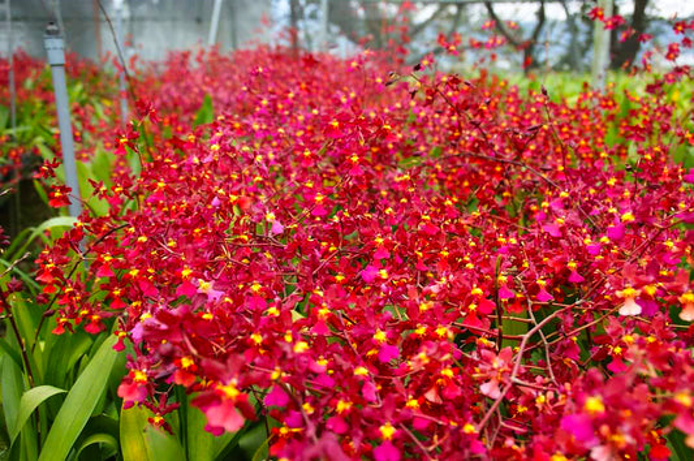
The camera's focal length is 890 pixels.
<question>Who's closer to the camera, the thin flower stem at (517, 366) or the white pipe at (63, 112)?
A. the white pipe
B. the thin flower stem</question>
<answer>B</answer>
